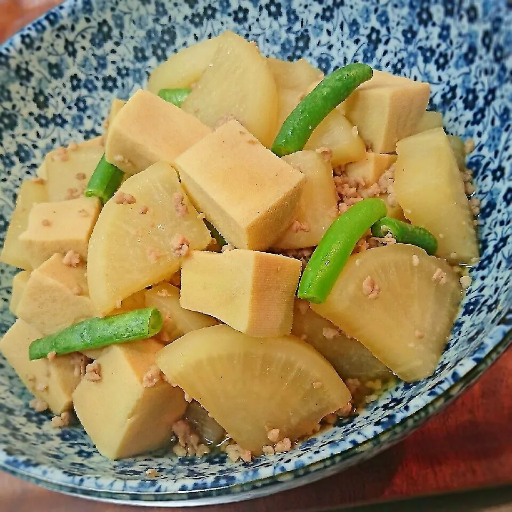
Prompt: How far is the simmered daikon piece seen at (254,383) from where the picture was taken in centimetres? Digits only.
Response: 22.6

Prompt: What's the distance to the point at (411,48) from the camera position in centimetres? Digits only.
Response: 28.6

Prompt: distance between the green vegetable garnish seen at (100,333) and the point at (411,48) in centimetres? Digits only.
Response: 15.0

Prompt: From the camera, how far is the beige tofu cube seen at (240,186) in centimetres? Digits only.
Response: 23.2

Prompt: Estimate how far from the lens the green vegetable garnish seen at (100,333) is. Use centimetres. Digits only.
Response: 23.7

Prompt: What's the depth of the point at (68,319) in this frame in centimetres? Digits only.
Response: 25.1

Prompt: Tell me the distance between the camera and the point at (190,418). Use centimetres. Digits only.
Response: 24.9

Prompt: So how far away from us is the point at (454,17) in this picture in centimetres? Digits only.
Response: 26.7

